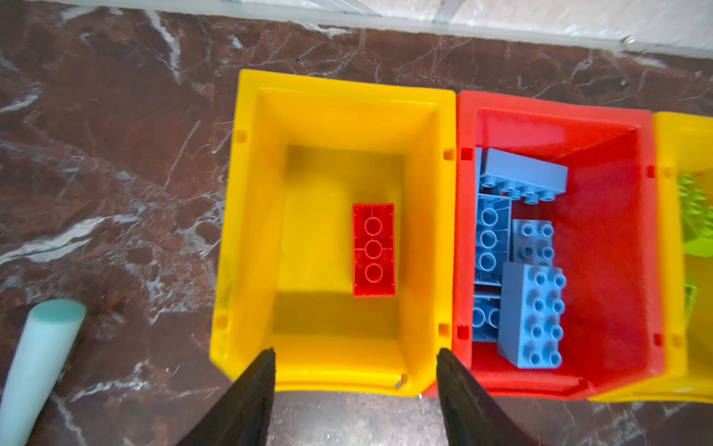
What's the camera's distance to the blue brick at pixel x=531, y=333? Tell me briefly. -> Roughly 0.161 m.
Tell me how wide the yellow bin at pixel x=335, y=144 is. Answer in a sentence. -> I'd put it at 0.120 m.
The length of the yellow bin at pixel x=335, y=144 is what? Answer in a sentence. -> I'd say 0.179 m.
